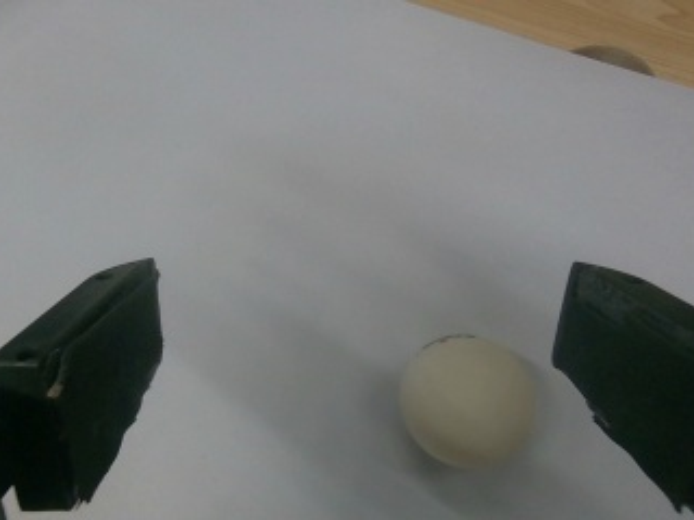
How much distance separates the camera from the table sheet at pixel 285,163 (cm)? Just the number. 22.3
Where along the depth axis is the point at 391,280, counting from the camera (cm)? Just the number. 19.3
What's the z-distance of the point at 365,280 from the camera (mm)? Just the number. 194
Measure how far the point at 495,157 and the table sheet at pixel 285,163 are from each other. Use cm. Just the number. 9.6
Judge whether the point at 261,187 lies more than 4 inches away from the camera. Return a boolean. True
